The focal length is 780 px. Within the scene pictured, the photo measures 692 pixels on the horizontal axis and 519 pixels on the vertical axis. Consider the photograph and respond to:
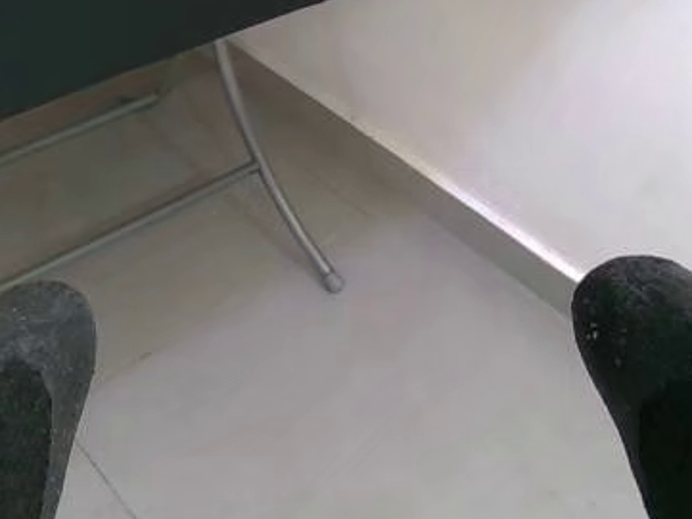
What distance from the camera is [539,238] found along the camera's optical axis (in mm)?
1141

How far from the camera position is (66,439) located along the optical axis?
3.48 inches

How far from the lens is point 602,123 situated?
0.961m

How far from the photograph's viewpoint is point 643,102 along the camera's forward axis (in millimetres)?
907

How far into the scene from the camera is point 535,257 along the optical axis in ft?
3.761

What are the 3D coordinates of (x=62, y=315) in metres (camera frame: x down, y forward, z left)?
(0.006, 0.087, 0.033)

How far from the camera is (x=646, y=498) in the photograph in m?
0.091

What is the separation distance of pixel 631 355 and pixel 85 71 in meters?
0.380

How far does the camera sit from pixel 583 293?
104 mm

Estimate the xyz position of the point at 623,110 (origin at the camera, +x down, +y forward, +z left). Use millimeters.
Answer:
(-177, 930, -325)

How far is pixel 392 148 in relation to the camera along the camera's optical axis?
4.109 ft

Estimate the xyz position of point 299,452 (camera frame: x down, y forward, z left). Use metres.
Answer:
(0.233, 0.950, 0.057)

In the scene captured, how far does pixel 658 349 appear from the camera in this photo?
0.086 m

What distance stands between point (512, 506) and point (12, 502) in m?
0.933
